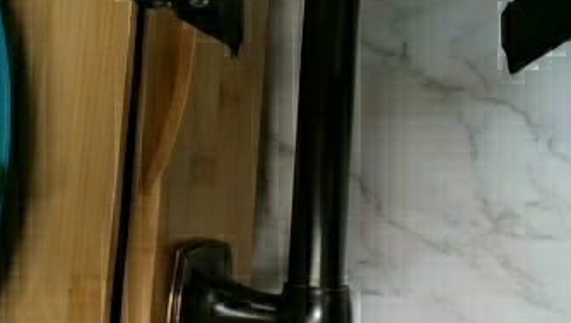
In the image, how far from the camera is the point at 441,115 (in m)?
0.27

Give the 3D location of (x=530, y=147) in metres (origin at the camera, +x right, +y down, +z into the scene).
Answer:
(0.118, -0.007, 0.260)

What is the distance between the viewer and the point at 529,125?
0.856 feet

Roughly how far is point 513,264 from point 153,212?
0.17 metres

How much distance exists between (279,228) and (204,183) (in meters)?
0.09

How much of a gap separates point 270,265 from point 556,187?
148mm

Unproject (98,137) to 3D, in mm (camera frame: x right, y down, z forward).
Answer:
(-65, -8, 180)

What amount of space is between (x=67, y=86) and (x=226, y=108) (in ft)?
0.24

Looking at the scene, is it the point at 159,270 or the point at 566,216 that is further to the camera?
the point at 566,216

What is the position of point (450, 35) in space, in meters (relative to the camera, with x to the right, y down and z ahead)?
(0.085, -0.065, 0.276)

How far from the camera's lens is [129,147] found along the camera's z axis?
0.19 m

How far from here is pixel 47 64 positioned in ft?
0.62

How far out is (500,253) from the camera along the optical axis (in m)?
0.26

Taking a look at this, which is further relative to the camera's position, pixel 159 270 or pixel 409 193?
pixel 409 193

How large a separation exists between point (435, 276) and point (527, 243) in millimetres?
46

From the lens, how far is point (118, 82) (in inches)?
7.07

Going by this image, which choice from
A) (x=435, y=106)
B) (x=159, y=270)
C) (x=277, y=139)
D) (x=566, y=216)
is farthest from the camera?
(x=277, y=139)

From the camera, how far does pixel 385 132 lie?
0.28 metres

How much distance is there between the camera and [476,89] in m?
0.27

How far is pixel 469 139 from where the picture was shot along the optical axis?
0.27m

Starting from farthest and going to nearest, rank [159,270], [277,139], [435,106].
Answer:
[277,139], [435,106], [159,270]

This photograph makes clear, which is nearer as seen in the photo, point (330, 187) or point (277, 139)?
point (330, 187)

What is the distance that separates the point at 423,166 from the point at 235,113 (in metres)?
0.10
